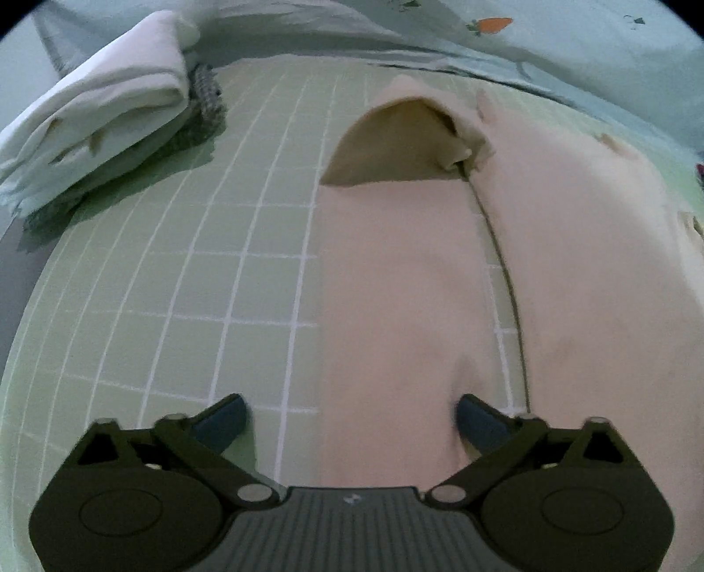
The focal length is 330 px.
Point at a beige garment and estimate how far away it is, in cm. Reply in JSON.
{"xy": [407, 322], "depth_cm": 17.1}
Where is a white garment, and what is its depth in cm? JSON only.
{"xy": [133, 86], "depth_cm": 15.6}
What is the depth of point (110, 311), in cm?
16.9
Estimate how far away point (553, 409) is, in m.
0.145
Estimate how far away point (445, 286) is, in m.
0.183
